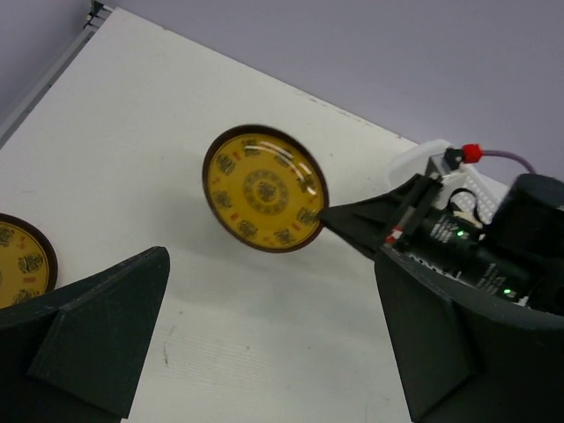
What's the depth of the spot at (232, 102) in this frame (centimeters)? roughly 62.9 cm
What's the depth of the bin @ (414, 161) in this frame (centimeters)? roughly 61.0 cm
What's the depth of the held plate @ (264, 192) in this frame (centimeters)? roughly 37.5 cm
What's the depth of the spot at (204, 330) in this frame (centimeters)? roughly 40.9 cm
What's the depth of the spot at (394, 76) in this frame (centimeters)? roughly 69.4 cm
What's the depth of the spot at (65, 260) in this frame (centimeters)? roughly 38.5 cm
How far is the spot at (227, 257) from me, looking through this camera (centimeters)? roughly 47.0 cm
